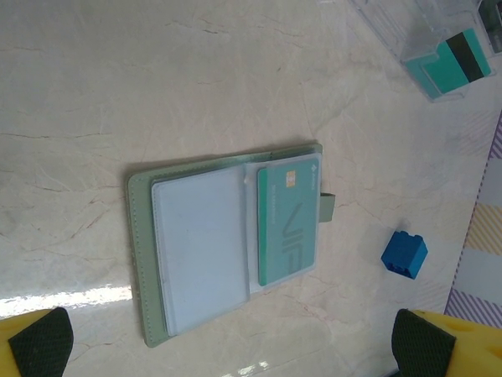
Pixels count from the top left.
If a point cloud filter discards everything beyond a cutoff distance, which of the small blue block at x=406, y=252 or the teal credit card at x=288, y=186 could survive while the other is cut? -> the teal credit card
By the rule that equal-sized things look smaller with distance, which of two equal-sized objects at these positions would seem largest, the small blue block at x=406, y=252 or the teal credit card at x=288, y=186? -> the teal credit card
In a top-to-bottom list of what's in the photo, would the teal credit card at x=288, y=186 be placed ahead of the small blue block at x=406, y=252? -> yes
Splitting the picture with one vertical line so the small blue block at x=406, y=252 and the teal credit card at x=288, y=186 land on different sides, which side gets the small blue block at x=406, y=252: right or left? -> right
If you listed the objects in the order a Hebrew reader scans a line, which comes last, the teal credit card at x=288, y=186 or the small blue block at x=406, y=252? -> the teal credit card
